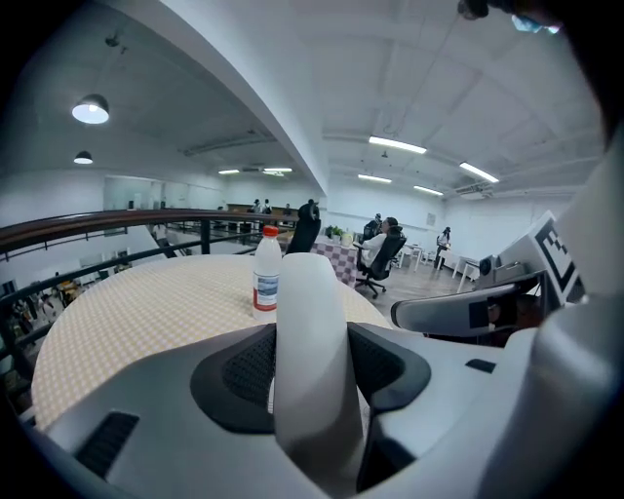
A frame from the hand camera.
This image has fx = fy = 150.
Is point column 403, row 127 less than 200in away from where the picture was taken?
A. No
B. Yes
B. Yes
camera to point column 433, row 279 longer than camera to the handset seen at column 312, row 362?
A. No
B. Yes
B. Yes
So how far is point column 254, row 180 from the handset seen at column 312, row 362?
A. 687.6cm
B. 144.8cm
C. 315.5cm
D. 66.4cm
A. 687.6cm
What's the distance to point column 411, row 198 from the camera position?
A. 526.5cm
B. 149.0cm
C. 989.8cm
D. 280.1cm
A. 526.5cm
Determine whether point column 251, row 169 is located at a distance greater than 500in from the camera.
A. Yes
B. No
B. No
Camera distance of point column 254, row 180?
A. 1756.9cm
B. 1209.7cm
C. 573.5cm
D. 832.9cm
C. 573.5cm
